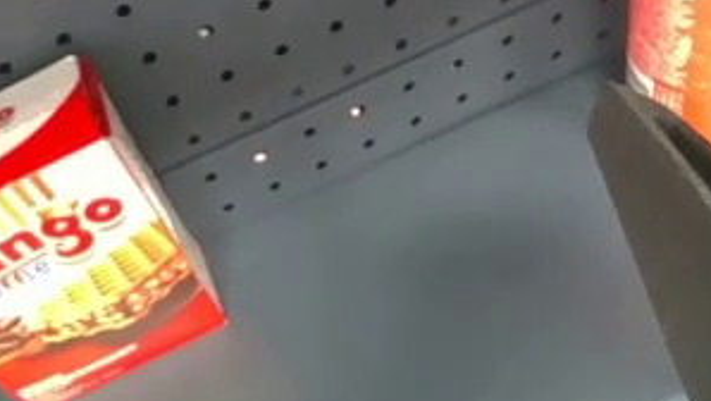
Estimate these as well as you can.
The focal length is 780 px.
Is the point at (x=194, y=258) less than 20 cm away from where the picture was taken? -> no
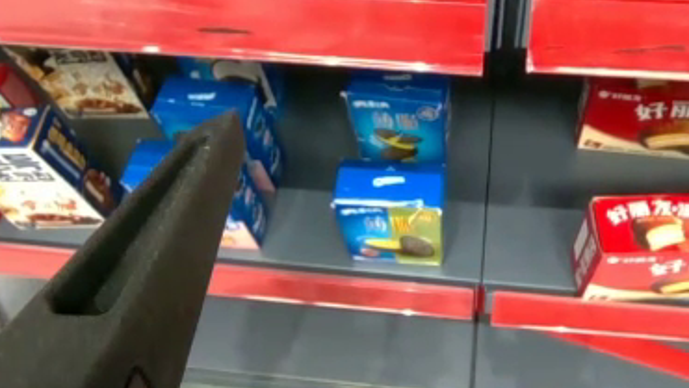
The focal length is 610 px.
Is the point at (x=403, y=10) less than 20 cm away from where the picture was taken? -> no
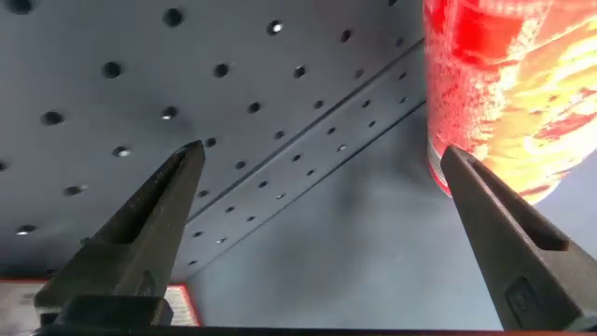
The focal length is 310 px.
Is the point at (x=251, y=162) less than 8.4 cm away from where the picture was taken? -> no
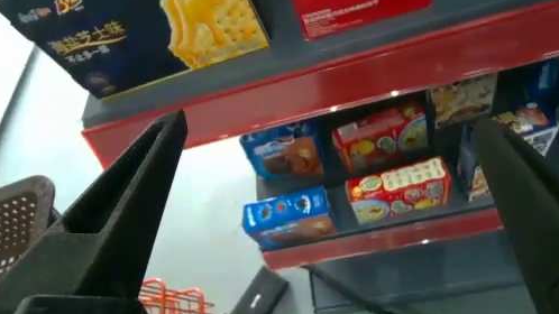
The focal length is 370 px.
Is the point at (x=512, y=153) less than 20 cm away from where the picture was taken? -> yes
